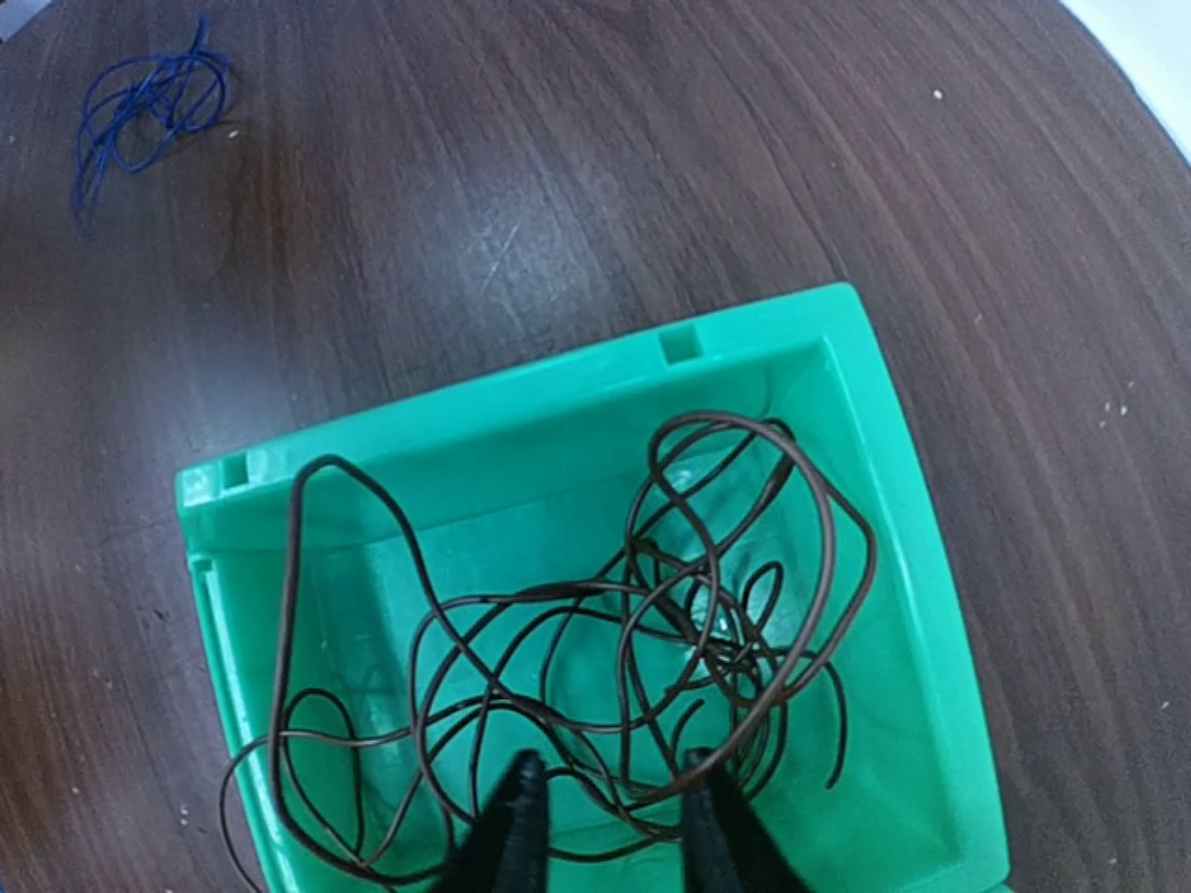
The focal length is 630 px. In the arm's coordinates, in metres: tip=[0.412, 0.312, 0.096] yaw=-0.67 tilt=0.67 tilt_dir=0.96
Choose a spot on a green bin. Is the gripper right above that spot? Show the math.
Green bin: at (561, 389)
Spot straight below the gripper: (626, 714)
Gap right in the picture ~ -0.008 m
Gap up in the picture ~ 0.065 m
Picture right, in the arm's axes = (cos(yaw), sin(yaw)) = (cos(-0.67), sin(-0.67)) = (0.784, -0.621)
Picture up, in the arm's axes = (-sin(yaw), cos(yaw)) = (0.621, 0.784)
Move = gap right * picture right + gap up * picture up = -0.008 * (0.784, -0.621) + 0.065 * (0.621, 0.784) = (0.034, 0.056) m
Goal = tip + move = (0.412, 0.312) + (0.034, 0.056) = (0.446, 0.368) m
Length of the move = sqrt(0.034**2 + 0.056**2) = 0.066 m
Lined up (within 0.02 m)? 0.066 >= 0.02, so no
